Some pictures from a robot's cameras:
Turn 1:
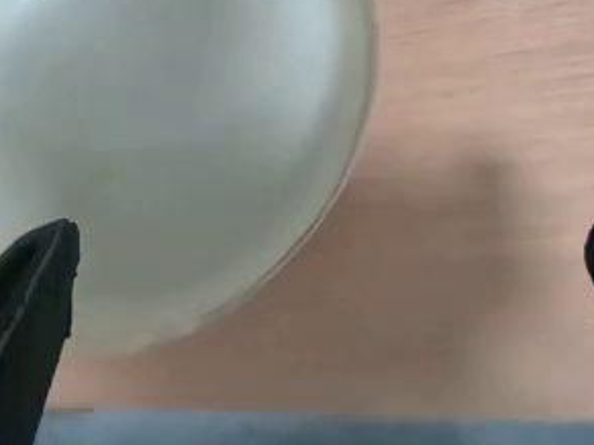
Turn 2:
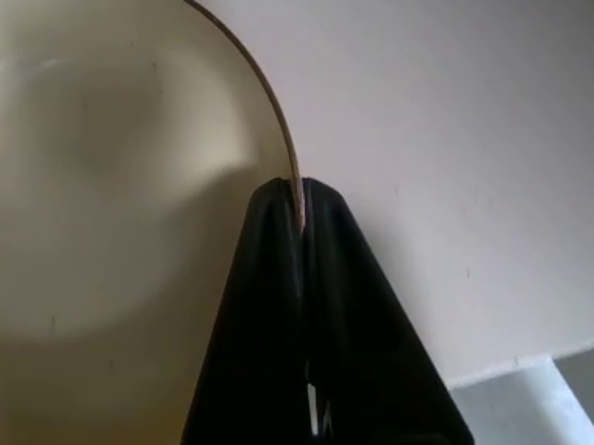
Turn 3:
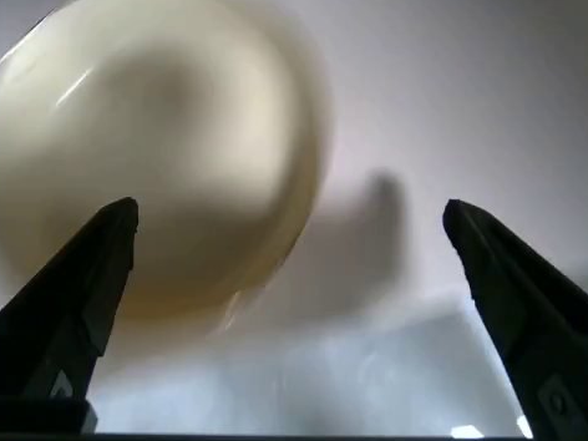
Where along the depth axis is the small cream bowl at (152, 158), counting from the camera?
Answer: 24.9 centimetres.
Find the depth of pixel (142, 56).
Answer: 25.0 centimetres.
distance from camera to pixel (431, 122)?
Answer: 23.6 centimetres.
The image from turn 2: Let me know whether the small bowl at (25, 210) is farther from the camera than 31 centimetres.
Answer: No.
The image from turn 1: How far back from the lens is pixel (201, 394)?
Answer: 21.3 centimetres.
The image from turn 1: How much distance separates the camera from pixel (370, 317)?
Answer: 20.6 centimetres.
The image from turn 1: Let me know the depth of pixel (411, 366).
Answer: 20.2 centimetres.
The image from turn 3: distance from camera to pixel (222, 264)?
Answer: 24.7 centimetres.
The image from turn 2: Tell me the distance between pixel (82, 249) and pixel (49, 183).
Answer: 2.5 centimetres.
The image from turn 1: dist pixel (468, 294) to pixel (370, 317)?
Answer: 3.0 centimetres.
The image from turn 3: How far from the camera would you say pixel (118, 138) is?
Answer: 25.0 centimetres.
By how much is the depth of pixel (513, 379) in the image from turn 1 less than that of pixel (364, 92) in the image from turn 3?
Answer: 4.6 centimetres.
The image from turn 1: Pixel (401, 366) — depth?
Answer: 20.3 centimetres.
